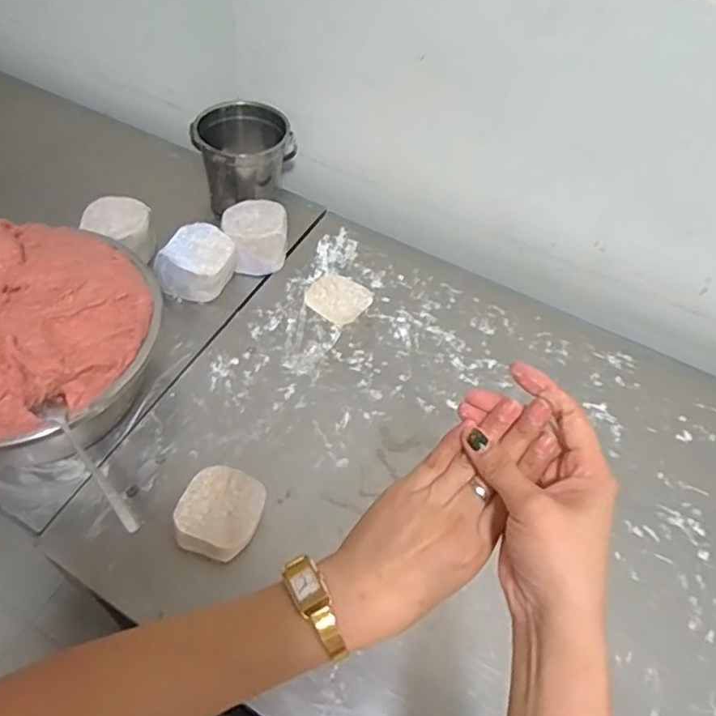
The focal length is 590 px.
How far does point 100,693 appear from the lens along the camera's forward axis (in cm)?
31.5

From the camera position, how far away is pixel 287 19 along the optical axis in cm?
78.1

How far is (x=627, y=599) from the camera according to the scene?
634mm

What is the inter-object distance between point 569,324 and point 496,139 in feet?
0.89

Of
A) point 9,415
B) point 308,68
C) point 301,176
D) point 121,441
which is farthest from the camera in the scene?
point 301,176

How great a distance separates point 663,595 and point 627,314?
360 millimetres

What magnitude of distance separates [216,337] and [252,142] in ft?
1.05

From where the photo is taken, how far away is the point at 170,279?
74.8 cm

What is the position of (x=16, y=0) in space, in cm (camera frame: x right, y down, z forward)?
(-84.0, -88.1, 132.2)

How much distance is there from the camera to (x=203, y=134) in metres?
0.83

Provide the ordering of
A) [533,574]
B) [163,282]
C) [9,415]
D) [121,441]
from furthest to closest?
[163,282]
[121,441]
[9,415]
[533,574]

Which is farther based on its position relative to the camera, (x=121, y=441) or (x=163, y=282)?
(x=163, y=282)

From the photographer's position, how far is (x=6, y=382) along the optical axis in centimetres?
49.9

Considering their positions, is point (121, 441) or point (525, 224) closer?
point (121, 441)

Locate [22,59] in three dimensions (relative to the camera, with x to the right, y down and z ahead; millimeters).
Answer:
(-867, -772, 1400)

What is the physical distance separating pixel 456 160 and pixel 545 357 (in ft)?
1.00

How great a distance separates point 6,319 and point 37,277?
2.23 inches

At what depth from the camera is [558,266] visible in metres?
0.85

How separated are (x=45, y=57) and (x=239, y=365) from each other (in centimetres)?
124.4

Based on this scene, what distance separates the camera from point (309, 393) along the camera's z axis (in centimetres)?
72.7

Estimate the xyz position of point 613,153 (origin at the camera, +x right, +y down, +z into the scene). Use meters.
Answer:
(0.320, -0.261, 0.769)

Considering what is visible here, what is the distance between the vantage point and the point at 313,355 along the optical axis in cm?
76.0

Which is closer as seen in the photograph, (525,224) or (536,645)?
(536,645)
